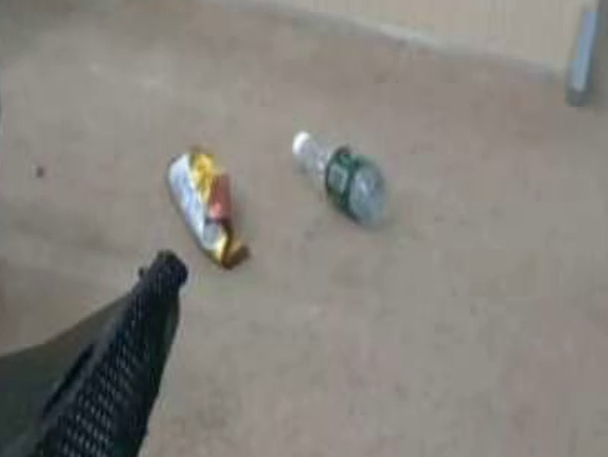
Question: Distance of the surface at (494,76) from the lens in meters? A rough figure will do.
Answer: 1.4 m

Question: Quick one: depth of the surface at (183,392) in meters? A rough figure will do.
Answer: 0.7 m

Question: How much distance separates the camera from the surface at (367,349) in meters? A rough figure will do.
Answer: 0.8 m

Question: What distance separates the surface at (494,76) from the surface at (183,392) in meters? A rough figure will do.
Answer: 0.9 m

